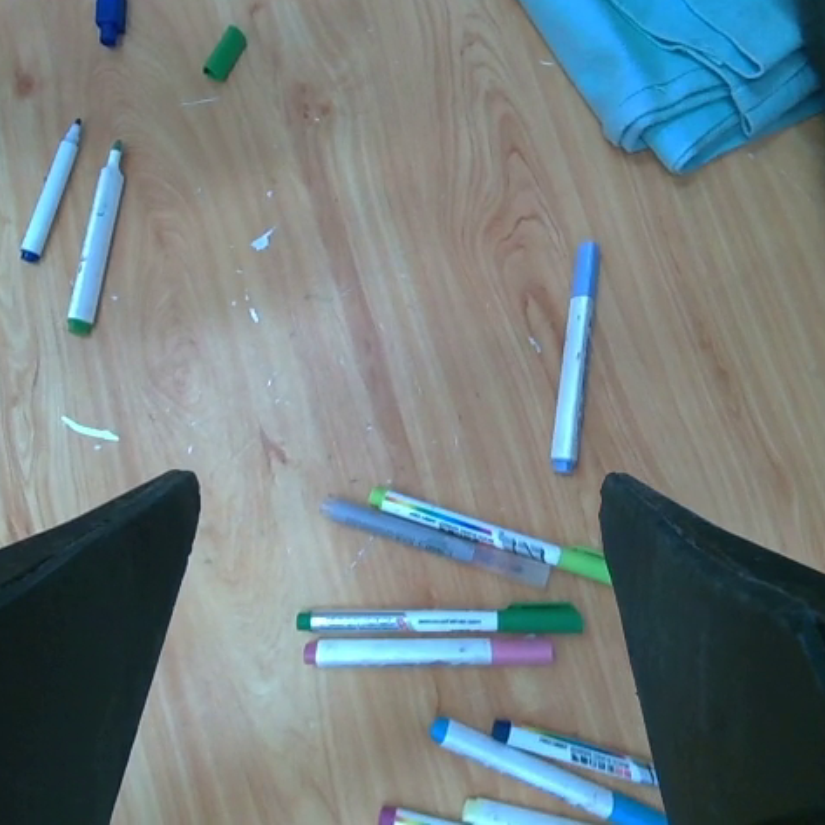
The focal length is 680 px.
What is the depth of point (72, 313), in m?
0.359
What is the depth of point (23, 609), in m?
0.086
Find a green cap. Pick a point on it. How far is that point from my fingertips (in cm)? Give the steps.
Where the fingertips would meet: at (396, 491), depth ≈ 14.9 cm
Green cap: at (225, 54), depth ≈ 38.4 cm
Ahead = object depth - fingertip depth = 38.4 - 14.9 = 23.5 cm
Right of the fingertips ≈ -10.8 cm
Down from the fingertips ≈ -21.8 cm
Total distance = √(ahead² + right² + down²) = √(23.5² + (-10.8)² + (-21.8)²) = 33.8 cm
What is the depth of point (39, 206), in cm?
37.2
